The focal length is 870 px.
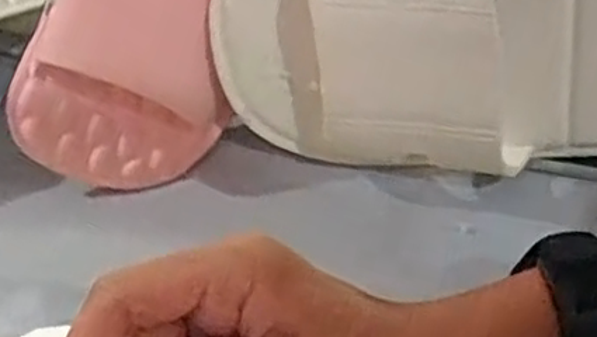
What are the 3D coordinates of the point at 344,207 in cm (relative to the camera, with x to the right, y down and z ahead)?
(2.4, 2.0, 44.4)

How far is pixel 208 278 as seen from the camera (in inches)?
11.40

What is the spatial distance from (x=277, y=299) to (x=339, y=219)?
0.145 metres

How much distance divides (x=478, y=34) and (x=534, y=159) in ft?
0.326

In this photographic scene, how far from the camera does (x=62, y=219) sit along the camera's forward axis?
0.467 meters

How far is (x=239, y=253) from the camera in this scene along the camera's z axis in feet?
0.964

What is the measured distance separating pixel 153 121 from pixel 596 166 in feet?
0.767

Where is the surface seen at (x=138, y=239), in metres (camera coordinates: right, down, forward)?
(-0.077, 0.035, 0.452)

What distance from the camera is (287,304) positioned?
0.296m

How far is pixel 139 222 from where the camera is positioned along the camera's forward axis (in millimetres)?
459

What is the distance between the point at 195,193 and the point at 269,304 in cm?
18.0

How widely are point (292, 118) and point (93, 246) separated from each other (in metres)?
0.115

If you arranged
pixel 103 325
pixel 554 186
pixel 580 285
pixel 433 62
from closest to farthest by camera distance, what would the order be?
pixel 103 325 → pixel 580 285 → pixel 433 62 → pixel 554 186

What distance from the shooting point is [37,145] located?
0.470 m

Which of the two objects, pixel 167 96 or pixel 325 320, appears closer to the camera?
pixel 325 320

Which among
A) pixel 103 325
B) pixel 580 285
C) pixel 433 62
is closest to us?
pixel 103 325

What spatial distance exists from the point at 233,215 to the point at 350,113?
80 mm

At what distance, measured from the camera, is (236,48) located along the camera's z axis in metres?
0.446

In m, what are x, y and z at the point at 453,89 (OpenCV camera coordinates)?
(0.070, -0.036, 0.391)

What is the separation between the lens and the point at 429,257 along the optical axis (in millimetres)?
418

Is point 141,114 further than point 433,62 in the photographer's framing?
Yes

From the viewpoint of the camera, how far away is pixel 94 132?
0.474 m

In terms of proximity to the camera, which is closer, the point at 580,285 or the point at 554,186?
the point at 580,285
